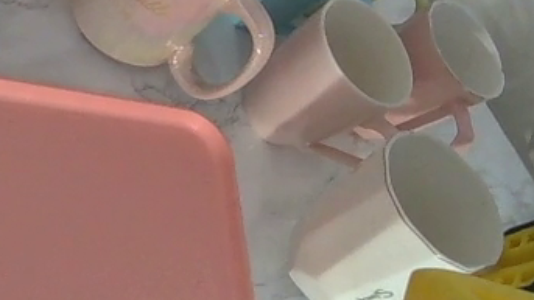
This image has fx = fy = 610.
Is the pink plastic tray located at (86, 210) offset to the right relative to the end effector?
no

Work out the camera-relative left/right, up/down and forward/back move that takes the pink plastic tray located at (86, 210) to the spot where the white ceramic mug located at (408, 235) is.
right 6.6 inches, down 0.2 inches, back 1.9 inches

